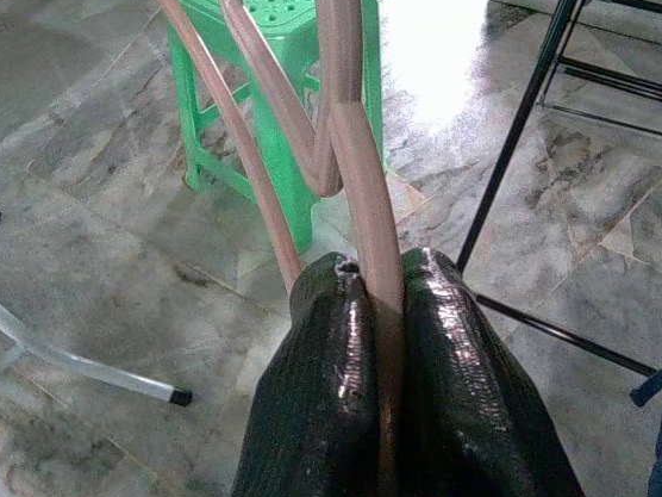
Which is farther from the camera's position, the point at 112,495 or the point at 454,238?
the point at 454,238

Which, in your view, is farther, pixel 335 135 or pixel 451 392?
pixel 335 135

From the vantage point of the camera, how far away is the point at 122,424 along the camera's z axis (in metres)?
0.76

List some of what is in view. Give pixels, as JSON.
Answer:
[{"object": "pale pink hanger", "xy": [338, 134]}]

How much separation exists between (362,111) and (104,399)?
83.2 cm

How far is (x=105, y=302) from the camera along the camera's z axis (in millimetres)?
879

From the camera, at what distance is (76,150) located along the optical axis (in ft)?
3.58

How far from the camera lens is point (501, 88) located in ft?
4.05

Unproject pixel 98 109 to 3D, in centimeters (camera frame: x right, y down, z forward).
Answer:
(-56.6, -34.0, 117.3)

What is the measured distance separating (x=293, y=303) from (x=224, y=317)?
808 mm

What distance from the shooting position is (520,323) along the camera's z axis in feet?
2.81

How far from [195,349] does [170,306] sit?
100 millimetres

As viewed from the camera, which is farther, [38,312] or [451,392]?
[38,312]

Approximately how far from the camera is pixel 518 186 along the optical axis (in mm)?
1042

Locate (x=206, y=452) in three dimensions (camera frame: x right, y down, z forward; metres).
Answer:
(-0.188, 0.308, 0.739)

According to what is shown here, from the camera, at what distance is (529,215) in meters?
1.00

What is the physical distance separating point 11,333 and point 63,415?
166 millimetres

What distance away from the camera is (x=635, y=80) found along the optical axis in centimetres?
121.0
